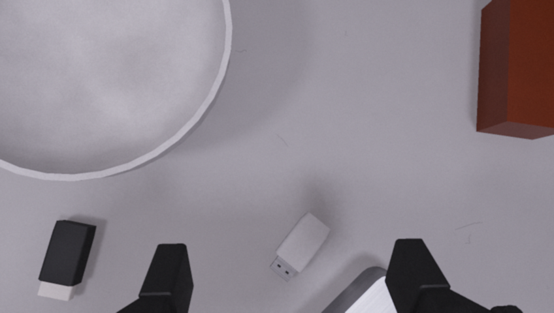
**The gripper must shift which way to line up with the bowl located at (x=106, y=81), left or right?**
Left.

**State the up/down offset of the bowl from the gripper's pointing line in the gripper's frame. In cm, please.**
Up: 3.4 centimetres.

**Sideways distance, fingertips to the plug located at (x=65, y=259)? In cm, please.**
Left: 12.6 centimetres.

